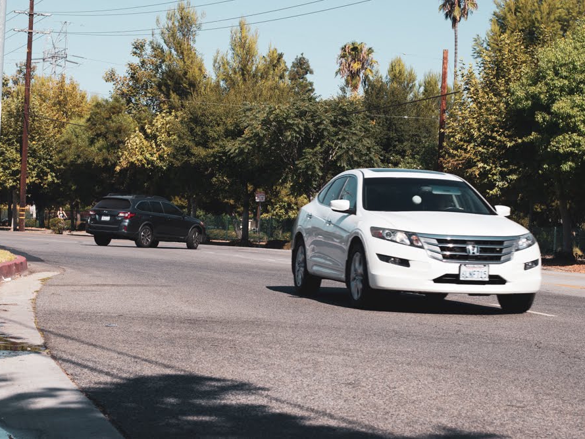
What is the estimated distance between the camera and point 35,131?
65105 millimetres

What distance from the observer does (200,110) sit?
166 ft

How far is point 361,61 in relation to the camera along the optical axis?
7868 centimetres

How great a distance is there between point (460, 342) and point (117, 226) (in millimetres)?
23928

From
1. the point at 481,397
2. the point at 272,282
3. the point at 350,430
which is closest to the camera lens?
the point at 350,430

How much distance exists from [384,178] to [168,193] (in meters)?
49.4

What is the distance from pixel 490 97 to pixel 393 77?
23891 millimetres

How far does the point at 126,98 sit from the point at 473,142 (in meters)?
42.9

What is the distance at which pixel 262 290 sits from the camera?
1389 centimetres

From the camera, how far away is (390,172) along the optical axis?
12.4 m

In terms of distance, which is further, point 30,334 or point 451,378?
point 30,334

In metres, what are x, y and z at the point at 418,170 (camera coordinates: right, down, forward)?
(1.77, -0.68, 12.92)

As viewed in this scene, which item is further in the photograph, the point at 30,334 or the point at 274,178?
the point at 274,178

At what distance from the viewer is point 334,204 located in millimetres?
11721

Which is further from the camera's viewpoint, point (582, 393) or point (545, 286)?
point (545, 286)

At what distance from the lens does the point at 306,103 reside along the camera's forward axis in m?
44.8

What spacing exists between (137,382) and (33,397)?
0.79m

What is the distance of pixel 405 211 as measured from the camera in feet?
37.7

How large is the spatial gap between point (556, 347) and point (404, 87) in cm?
5518

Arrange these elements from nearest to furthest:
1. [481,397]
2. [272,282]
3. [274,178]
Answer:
1. [481,397]
2. [272,282]
3. [274,178]

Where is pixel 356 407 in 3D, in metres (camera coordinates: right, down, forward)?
(0.37, 1.10, 5.43)

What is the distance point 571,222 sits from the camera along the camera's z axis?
48.2m

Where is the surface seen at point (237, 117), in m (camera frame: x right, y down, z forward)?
(-2.94, -5.50, 49.95)
